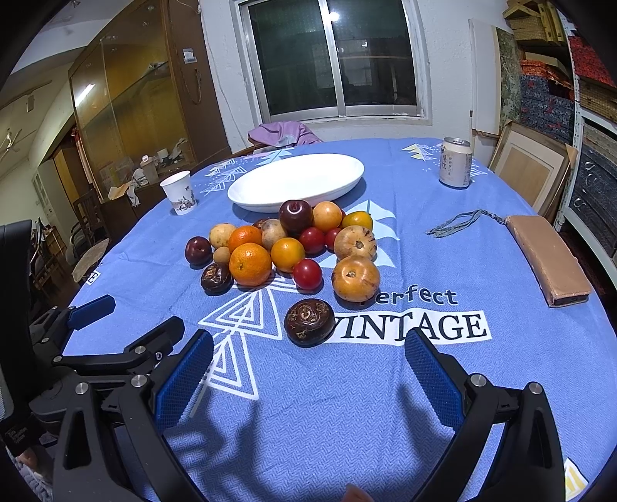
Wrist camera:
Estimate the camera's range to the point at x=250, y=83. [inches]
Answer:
48.3 in
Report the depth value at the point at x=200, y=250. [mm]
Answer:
295 mm
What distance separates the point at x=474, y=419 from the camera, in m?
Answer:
0.046 m
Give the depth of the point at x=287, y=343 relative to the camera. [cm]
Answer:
19.9 cm
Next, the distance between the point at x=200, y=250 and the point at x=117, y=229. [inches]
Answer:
68.6 in
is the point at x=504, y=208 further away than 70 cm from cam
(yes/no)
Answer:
no
